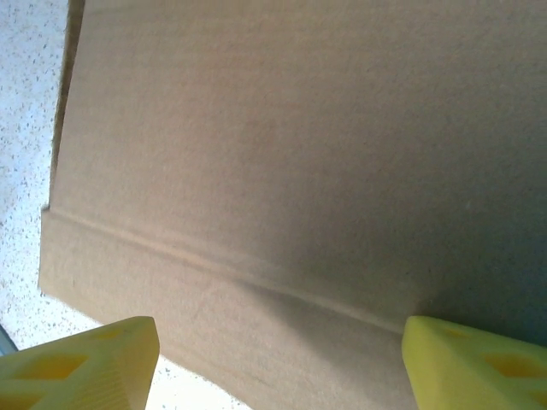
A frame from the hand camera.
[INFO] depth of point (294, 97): 110 mm.
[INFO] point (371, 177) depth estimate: 98 mm.
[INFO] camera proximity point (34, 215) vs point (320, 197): Point (320, 197).
